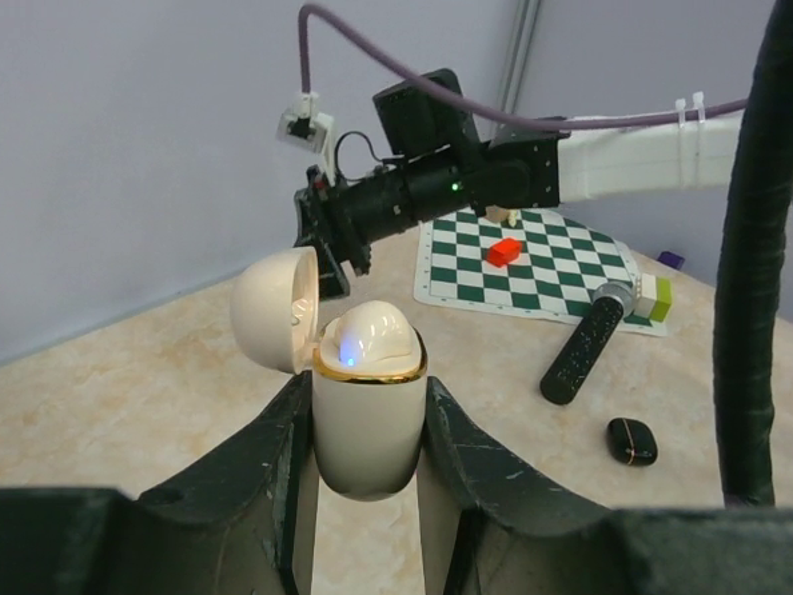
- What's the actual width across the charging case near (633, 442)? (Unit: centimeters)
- 4.7 centimeters wide.
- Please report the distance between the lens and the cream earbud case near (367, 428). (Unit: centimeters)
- Close to 10.5 centimeters.
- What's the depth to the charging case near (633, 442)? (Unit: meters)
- The camera is 0.564 meters from the charging case near (633, 442).
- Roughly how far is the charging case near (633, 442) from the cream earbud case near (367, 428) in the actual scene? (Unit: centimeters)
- They're about 53.9 centimeters apart.
